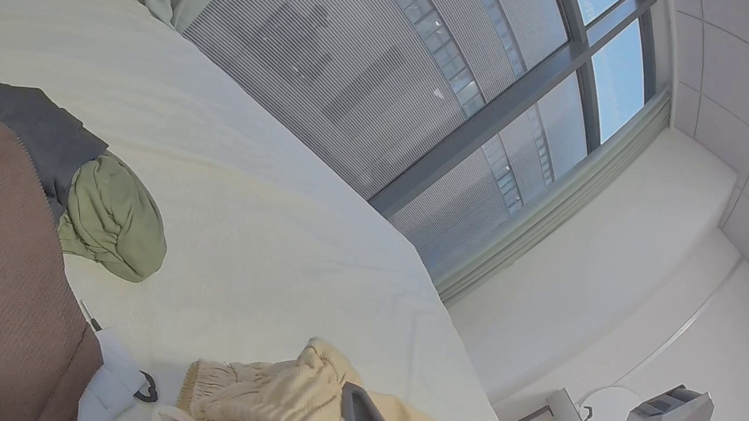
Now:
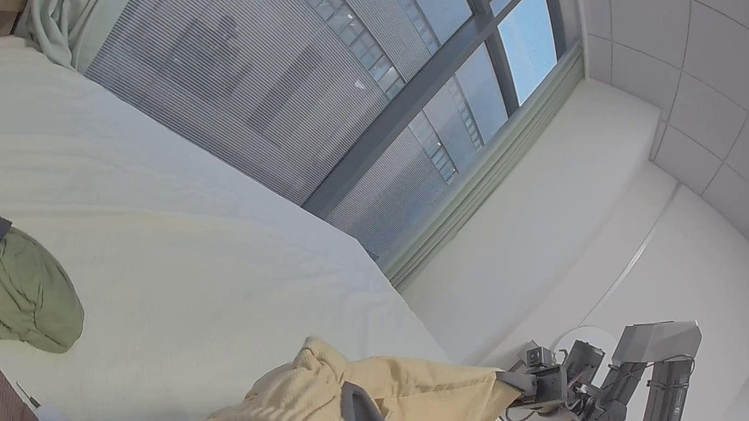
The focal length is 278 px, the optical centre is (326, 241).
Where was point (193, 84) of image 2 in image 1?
[282, 65]
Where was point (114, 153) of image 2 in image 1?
[205, 112]
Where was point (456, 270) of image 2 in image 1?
[503, 298]
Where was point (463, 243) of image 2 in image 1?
[515, 273]
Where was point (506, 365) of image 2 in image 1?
[529, 408]
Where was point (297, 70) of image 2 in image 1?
[384, 69]
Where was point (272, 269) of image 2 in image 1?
[337, 254]
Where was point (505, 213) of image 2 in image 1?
[563, 250]
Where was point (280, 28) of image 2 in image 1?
[374, 24]
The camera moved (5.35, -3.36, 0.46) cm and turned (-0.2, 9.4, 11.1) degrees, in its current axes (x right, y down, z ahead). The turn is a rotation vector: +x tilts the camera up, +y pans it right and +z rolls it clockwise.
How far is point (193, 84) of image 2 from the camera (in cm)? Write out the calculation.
Same point in image 1: (282, 65)
Lens distortion: too large to triangulate
Estimated depth ≈ 99.5 cm
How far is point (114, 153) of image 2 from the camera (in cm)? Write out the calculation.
Same point in image 1: (205, 112)
Lens distortion: too large to triangulate
Estimated depth ≈ 51.9 cm
